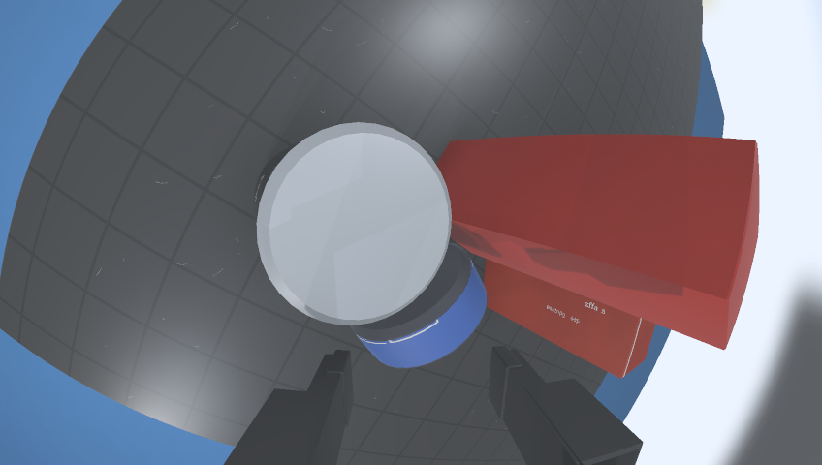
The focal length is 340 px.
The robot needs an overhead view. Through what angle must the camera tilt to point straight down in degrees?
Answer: around 29 degrees
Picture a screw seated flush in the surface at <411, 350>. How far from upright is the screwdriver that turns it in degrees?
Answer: around 34 degrees
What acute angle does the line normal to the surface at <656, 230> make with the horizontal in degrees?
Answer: around 0 degrees
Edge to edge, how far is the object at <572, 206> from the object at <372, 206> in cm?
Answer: around 3 cm
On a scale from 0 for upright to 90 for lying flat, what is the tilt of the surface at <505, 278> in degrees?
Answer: around 0 degrees
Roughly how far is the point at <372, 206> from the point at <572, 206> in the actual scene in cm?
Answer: around 8 cm
